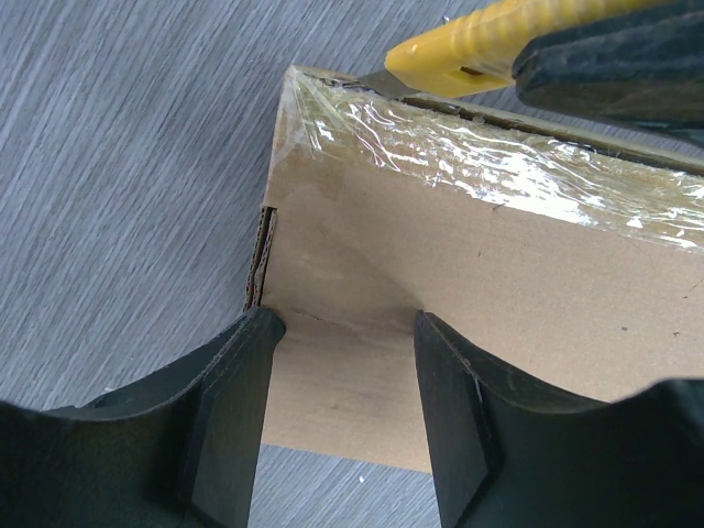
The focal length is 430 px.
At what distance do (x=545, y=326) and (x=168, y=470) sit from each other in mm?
131

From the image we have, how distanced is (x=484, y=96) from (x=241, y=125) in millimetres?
92

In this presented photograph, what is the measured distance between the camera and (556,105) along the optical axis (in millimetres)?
63

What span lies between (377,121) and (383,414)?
0.10 m

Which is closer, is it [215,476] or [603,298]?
[215,476]

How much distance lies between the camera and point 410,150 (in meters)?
0.13

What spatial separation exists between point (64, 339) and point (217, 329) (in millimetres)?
66

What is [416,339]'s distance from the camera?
5.66 inches

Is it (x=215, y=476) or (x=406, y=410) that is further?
(x=406, y=410)

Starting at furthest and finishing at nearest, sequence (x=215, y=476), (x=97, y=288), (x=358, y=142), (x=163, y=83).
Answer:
(x=97, y=288), (x=163, y=83), (x=358, y=142), (x=215, y=476)

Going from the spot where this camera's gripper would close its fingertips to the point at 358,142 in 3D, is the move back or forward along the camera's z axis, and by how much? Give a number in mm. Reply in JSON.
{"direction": "back", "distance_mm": 19}

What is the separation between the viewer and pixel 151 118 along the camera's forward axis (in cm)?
16.1

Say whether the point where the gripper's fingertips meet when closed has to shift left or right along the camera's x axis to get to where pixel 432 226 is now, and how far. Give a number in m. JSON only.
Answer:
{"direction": "right", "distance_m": 0.029}

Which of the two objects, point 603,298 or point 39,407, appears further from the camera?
point 39,407

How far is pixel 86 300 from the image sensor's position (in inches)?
7.06

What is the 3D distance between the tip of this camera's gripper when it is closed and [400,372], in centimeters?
3.0

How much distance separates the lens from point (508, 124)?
133 mm

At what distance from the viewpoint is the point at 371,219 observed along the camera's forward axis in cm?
13.9

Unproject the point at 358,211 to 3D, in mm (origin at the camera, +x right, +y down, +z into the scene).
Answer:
(2, -17, 138)

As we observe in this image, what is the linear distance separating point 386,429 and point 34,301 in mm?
154

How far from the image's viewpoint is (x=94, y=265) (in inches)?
6.90

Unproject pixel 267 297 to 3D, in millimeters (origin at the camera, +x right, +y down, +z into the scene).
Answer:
(-29, 11, 147)

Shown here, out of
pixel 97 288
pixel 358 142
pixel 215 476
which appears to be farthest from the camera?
pixel 97 288

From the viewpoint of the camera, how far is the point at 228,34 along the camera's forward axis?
154 mm

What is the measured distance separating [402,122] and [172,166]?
0.302 feet

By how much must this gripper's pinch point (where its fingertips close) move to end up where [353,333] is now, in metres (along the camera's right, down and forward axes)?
(0.004, 0.005, 0.003)

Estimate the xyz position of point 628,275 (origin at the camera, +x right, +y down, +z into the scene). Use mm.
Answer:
(95, 3, 147)
